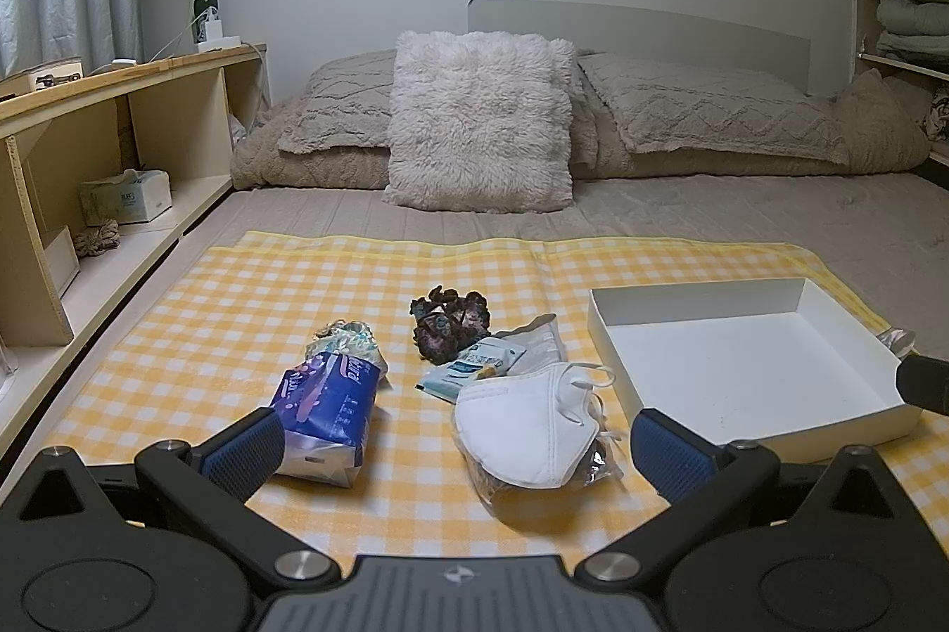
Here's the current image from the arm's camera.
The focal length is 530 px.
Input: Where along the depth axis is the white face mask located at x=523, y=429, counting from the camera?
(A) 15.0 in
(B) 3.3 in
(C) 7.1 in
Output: (A)
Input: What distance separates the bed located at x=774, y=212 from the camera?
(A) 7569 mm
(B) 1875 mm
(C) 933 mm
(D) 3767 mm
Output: (C)
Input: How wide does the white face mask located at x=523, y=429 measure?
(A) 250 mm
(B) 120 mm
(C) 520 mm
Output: (B)
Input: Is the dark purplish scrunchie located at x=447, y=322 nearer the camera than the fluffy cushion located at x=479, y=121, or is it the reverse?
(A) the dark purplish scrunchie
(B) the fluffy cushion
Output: (A)
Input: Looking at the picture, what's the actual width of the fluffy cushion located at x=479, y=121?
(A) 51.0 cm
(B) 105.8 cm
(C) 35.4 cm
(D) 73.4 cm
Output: (C)
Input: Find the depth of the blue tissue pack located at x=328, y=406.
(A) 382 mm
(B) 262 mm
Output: (A)
